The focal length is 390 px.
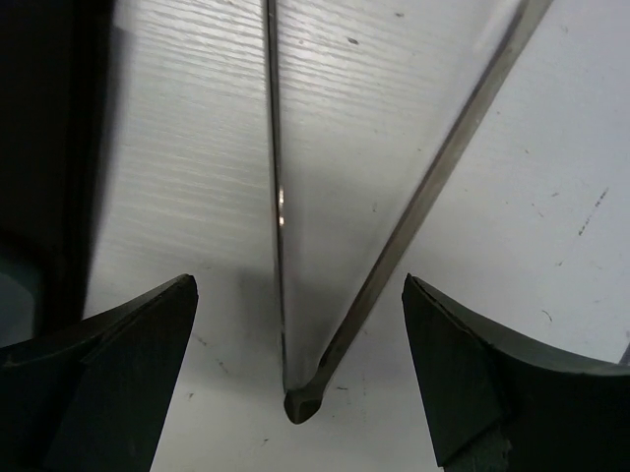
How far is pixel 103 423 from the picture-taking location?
3.39 inches

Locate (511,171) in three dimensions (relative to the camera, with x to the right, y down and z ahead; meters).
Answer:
(0.094, -0.034, 0.183)

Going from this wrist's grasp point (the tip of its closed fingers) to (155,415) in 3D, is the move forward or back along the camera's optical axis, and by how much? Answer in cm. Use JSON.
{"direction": "back", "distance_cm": 3.6}

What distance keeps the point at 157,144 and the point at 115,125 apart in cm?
2.0

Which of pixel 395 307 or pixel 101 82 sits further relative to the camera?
pixel 395 307

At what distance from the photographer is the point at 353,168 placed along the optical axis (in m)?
0.180

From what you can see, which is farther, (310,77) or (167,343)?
(310,77)

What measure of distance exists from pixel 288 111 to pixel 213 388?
0.151 meters

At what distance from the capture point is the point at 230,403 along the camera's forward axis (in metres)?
0.214

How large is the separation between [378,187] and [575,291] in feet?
0.399

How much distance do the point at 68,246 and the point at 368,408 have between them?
0.579 ft

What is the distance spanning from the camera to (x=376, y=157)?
0.587 feet

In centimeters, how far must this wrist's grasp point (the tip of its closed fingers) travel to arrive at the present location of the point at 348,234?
5.0

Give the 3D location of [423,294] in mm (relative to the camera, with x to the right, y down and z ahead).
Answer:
(35, 17, 124)

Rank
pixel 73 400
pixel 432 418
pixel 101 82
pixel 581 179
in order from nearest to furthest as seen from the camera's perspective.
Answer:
pixel 73 400 < pixel 432 418 < pixel 101 82 < pixel 581 179

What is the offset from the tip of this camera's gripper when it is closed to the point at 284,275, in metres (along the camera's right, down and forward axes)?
(-0.009, 0.000, 0.044)

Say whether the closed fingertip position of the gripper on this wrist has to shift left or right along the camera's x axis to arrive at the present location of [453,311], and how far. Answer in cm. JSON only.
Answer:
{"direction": "right", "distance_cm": 4.4}

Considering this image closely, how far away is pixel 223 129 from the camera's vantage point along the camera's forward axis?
0.566ft

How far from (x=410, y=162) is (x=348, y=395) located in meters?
0.131

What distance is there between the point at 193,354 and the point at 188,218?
0.074 meters

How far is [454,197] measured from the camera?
0.186m

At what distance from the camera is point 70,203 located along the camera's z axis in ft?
0.549

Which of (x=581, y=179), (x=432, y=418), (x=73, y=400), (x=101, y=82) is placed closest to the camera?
(x=73, y=400)

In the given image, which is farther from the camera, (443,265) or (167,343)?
(443,265)

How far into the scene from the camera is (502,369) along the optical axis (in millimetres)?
73

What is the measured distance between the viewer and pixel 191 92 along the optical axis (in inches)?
6.60

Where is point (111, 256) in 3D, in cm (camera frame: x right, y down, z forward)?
(-10.0, 0.7, 18.7)
